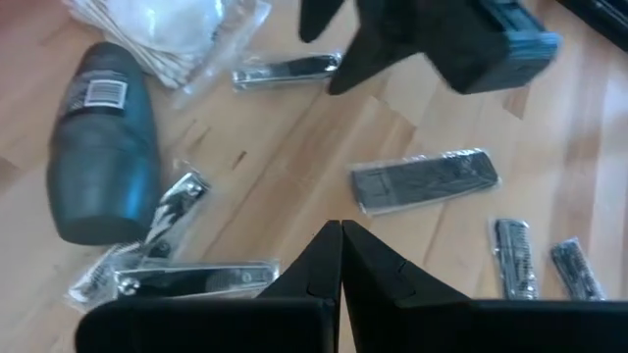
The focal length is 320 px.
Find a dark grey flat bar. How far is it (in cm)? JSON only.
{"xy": [424, 179], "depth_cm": 23.5}
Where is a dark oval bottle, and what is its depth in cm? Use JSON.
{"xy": [103, 137], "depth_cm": 14.2}
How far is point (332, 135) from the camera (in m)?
0.224
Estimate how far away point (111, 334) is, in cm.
3.5
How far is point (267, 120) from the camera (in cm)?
21.3
